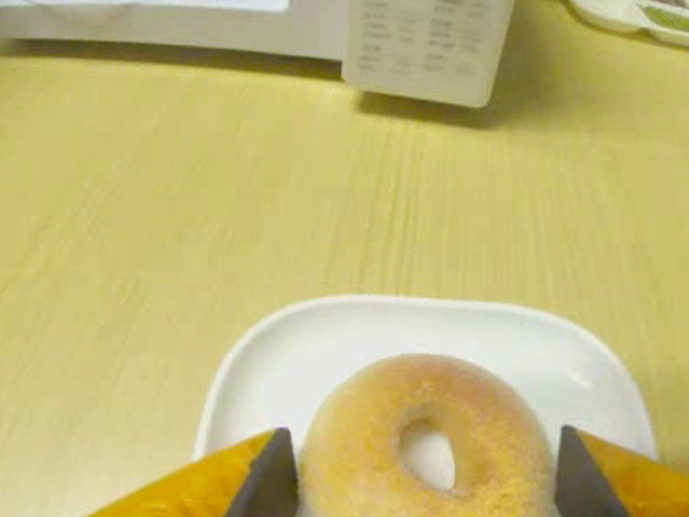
Quick one: depth of the spot at (379, 212)?
Options: 24.8 cm | 11.6 cm | 53.1 cm | 5.4 cm
24.8 cm
Is the spot at (140, 414) farther from the camera than the spot at (185, 312)?
Options: No | Yes
No
Can you estimate how far the spot at (486, 498) is from the spot at (359, 340)?
Options: 8.5 cm | 16.8 cm
8.5 cm
How far back from the lens is the spot at (486, 498)?
Options: 9.1 cm | 6.3 cm | 18.9 cm | 13.1 cm
13.1 cm
How far does the spot at (30, 42) lie from the point of view of this shot?
Options: 21.2 cm | 37.3 cm
37.3 cm
What's the depth to the spot at (571, 188)?
Options: 26.0 cm | 18.5 cm
26.0 cm
What depth does the camera see the spot at (359, 340) at?
Options: 46.7 cm | 71.6 cm | 30.5 cm | 19.9 cm
19.9 cm
